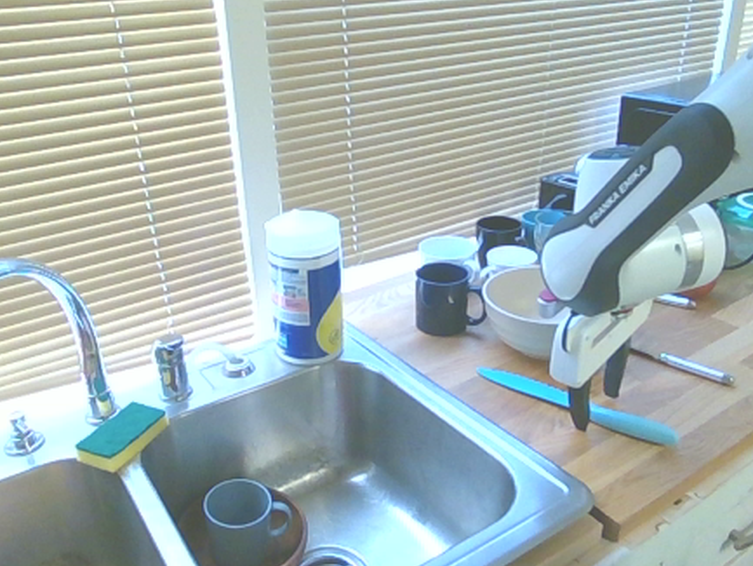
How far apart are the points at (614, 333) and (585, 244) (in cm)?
24.0
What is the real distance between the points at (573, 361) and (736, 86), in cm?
35.8
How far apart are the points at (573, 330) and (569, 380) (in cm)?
5.9
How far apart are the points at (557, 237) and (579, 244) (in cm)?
3.2
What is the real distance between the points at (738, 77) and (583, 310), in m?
0.247
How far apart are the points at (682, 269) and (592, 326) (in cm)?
13.9
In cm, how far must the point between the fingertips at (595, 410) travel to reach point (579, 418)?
5.4
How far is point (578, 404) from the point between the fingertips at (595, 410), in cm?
7.0
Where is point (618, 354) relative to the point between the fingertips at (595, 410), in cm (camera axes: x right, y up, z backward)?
2.6, 7.3, 0.9
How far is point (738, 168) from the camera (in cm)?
50.0
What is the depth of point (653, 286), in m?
0.650
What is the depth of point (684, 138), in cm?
51.6
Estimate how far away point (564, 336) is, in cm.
75.6
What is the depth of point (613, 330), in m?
0.812
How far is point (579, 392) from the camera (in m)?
0.824
